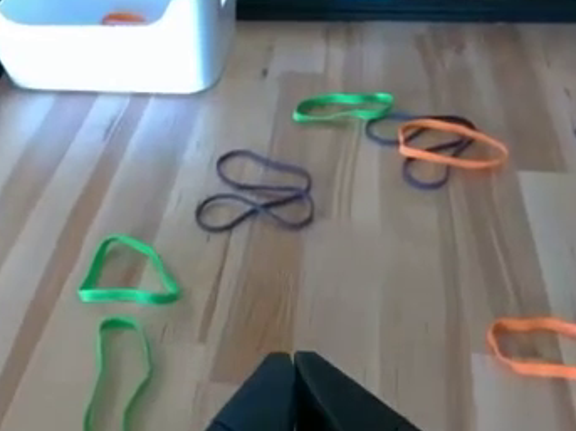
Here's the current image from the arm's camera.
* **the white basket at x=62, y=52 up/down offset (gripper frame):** up 81 mm
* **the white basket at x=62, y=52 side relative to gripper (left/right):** left
